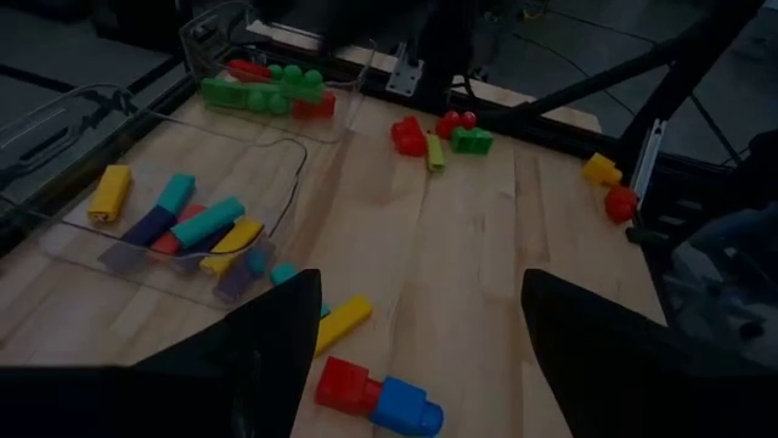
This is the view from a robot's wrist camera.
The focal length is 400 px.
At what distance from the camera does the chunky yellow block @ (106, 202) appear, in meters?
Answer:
0.42 meters.
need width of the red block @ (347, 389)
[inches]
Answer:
2 inches.
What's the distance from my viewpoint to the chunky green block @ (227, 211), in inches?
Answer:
17 inches.
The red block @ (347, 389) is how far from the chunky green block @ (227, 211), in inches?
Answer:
9 inches.
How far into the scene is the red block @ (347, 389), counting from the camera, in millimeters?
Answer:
329 millimeters.
